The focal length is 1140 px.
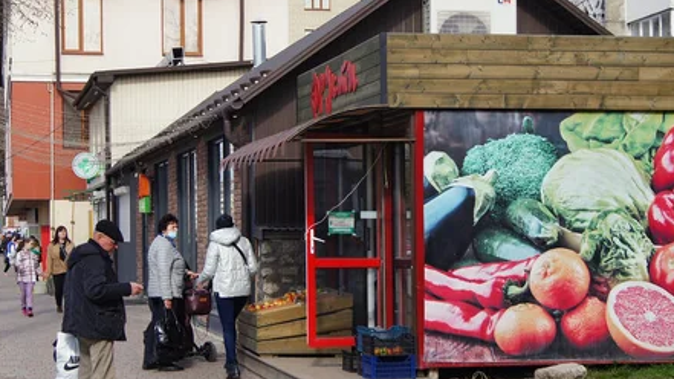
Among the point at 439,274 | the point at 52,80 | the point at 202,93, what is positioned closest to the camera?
the point at 439,274

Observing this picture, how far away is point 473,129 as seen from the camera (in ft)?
37.2

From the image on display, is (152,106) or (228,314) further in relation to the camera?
(152,106)

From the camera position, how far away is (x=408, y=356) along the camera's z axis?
11.1m

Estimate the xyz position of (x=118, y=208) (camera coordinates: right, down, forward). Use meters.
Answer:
(-5.91, 0.52, 30.92)

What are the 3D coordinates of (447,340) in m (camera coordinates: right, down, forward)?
(1.09, 1.49, 11.24)

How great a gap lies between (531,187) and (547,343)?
157 cm

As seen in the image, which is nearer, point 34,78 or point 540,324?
point 540,324

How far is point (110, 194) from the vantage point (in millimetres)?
31325

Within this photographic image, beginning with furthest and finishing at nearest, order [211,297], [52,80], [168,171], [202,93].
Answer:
[52,80]
[202,93]
[168,171]
[211,297]

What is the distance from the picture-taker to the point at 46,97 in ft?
122

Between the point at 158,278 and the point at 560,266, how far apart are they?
4.81 meters

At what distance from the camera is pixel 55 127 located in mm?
36894

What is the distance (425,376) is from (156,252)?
152 inches

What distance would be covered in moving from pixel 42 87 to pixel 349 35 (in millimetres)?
23529

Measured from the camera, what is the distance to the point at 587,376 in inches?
443

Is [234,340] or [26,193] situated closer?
[234,340]

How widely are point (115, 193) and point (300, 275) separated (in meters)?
16.0

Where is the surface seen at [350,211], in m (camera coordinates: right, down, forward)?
(0.15, 0.25, 12.79)

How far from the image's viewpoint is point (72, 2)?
37458 mm

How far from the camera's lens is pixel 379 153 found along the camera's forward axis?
12.5 meters

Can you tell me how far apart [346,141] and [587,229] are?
8.53 ft

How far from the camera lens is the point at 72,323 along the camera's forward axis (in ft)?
30.7
